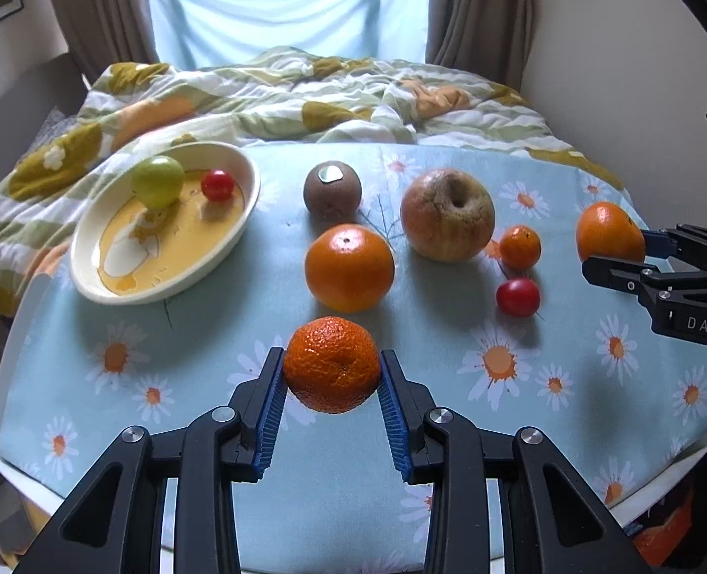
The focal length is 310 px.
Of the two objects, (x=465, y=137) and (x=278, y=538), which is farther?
(x=465, y=137)

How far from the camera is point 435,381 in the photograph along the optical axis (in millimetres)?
190

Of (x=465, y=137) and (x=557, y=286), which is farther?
(x=465, y=137)

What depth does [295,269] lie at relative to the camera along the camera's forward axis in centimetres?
23.4

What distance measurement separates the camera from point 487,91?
839mm

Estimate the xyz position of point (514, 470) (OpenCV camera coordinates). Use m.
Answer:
(0.043, 0.048, 0.063)

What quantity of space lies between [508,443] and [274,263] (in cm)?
20.6

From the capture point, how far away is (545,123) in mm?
729

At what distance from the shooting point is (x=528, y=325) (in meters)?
0.212

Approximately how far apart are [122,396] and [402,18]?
1.632 meters

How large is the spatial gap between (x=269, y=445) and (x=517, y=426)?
0.558ft

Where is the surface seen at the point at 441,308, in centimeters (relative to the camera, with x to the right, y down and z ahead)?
(6.4, 1.6, 21.9)

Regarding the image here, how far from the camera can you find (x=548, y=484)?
0.053 meters

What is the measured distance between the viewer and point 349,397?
0.331 feet

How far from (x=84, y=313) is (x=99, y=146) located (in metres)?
0.703

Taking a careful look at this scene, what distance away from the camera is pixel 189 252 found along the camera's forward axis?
0.758 ft

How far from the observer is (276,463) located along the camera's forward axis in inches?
6.23

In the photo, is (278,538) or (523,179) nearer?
(278,538)

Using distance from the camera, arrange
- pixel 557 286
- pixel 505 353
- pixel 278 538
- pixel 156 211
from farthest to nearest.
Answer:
pixel 156 211 > pixel 557 286 > pixel 505 353 > pixel 278 538

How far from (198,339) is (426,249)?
0.574 feet

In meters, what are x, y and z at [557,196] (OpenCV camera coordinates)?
(0.249, -0.107, 0.302)

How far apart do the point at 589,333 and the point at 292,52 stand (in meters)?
1.308

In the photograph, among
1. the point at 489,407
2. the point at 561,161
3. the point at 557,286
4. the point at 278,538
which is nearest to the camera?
the point at 278,538
